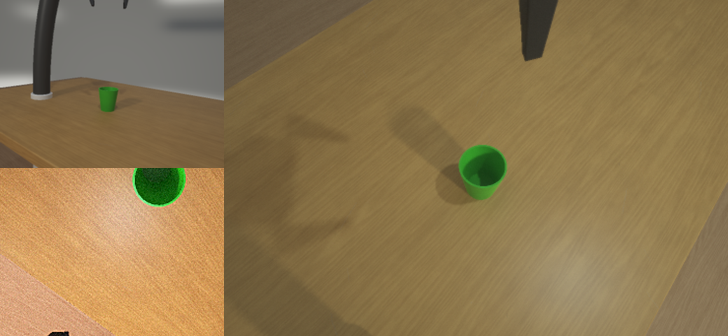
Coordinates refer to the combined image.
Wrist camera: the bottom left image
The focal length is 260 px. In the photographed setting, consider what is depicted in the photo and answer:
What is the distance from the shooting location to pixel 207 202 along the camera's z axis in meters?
0.452

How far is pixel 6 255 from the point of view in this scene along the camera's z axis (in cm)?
54.9

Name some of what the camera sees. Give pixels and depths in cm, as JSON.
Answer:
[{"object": "cup", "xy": [159, 178], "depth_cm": 43.9}]

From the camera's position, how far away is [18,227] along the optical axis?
516mm

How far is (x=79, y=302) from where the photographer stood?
594 mm
